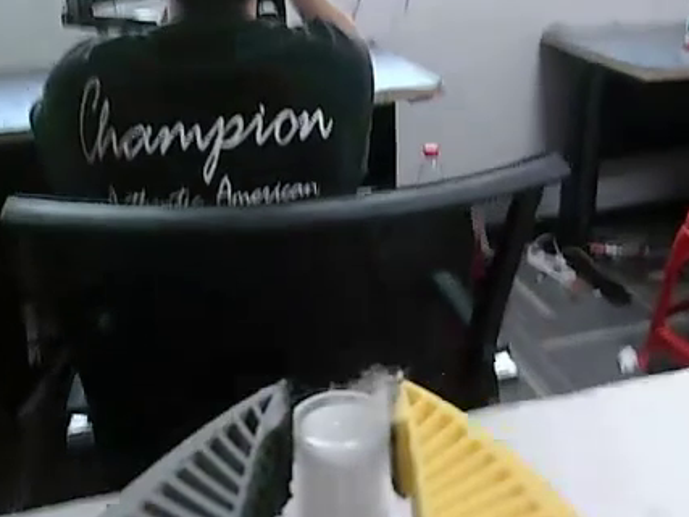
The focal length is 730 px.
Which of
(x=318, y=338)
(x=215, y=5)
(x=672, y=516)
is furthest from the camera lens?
(x=215, y=5)

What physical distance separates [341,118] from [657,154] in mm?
1699

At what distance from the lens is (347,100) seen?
2.911ft

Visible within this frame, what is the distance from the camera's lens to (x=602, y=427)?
544mm

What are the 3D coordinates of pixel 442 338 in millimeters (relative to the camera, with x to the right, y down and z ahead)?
(93, 75, 696)

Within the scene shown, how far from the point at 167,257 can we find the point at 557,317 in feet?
5.25

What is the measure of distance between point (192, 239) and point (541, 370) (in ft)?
4.61

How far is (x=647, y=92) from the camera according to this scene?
2106 millimetres

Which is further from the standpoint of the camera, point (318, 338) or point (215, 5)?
point (215, 5)

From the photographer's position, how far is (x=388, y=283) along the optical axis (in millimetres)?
644

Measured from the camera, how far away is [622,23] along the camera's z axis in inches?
90.14

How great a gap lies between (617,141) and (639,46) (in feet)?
0.91

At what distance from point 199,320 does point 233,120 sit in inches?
12.15

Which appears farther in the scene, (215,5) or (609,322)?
(609,322)

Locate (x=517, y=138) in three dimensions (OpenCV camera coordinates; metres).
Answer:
(0.569, -0.396, 2.405)

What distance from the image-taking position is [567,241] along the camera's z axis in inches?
90.79

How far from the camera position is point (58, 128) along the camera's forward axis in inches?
34.43

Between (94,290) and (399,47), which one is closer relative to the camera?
(94,290)

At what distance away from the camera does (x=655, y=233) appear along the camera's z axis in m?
2.39

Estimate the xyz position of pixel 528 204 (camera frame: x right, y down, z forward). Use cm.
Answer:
(15.7, -4.6, 62.6)

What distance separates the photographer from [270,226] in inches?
22.42

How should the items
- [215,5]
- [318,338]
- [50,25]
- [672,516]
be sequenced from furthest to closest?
1. [50,25]
2. [215,5]
3. [318,338]
4. [672,516]

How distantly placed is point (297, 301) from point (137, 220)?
0.15 metres
